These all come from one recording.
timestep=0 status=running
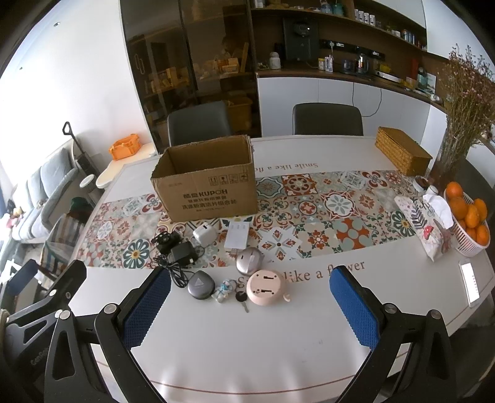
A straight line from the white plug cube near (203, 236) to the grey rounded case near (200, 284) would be 108 millimetres long.
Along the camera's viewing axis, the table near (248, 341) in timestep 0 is 282 millimetres out.
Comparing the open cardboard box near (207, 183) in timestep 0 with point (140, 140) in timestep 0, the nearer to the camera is the open cardboard box near (207, 183) in timestep 0.
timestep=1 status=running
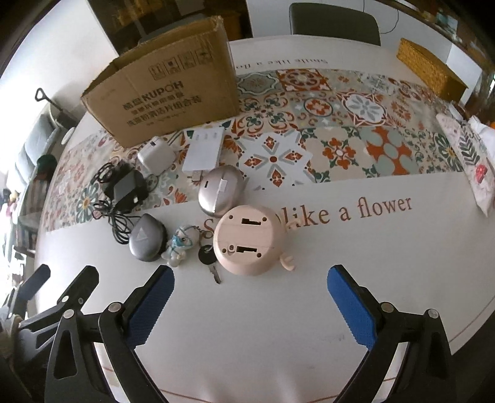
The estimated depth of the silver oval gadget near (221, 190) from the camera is 200 millimetres.
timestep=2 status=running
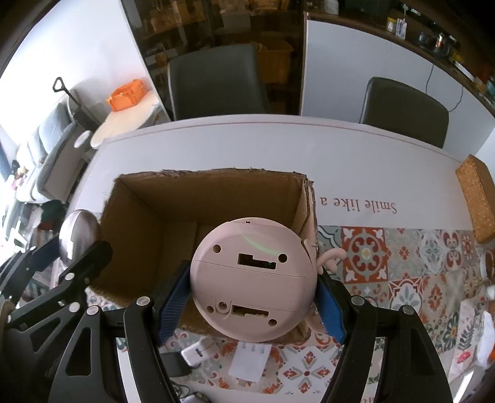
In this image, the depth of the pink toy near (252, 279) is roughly 90 millimetres.
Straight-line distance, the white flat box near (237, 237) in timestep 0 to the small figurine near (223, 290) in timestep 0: 127 millimetres.
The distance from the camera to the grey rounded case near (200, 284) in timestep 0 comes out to 339 millimetres.
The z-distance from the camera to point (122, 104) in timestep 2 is 1049 millimetres.
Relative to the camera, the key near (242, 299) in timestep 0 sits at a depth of 336 millimetres.
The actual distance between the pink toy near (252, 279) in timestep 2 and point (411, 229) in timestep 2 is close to 383 millimetres.
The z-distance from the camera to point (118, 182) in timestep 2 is 202 millimetres.
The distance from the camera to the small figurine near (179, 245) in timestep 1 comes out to 193 millimetres.
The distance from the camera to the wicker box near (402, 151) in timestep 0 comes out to 522 millimetres.
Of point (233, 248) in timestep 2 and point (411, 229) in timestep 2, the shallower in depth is point (233, 248) in timestep 2.
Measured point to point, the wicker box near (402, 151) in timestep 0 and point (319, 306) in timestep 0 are 642 millimetres apart.
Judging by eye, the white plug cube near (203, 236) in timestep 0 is 405 millimetres from the camera.
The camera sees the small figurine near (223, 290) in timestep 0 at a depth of 334 millimetres.
